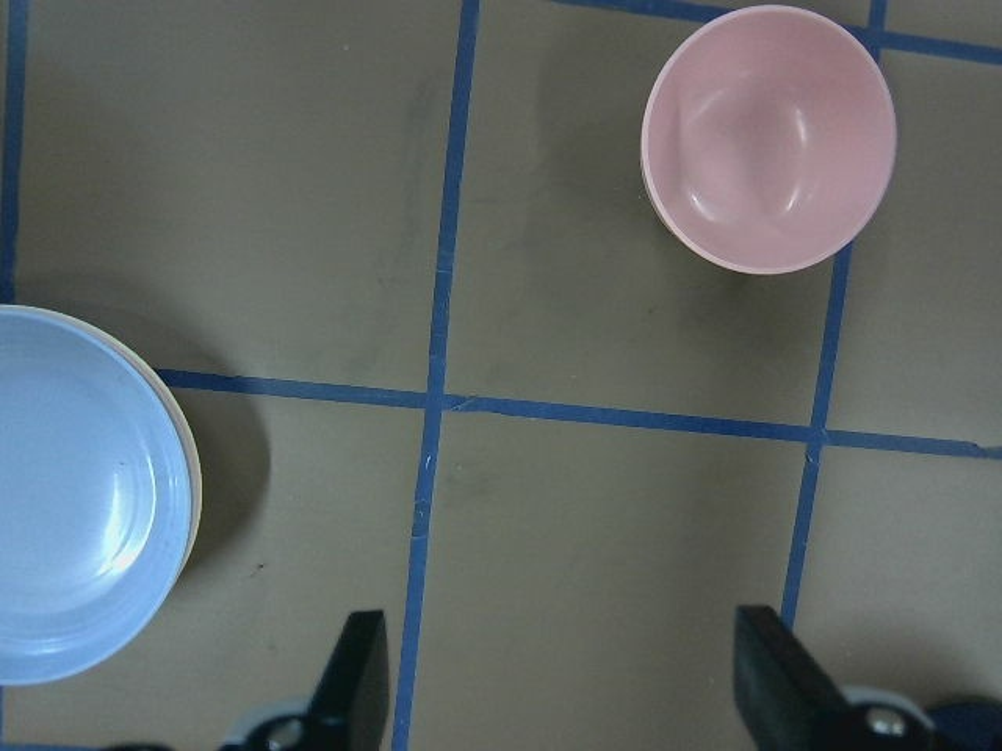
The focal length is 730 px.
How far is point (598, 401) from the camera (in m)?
0.44
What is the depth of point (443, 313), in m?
0.43
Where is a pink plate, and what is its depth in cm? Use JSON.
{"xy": [771, 136], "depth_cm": 41.4}
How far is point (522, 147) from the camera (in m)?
0.42
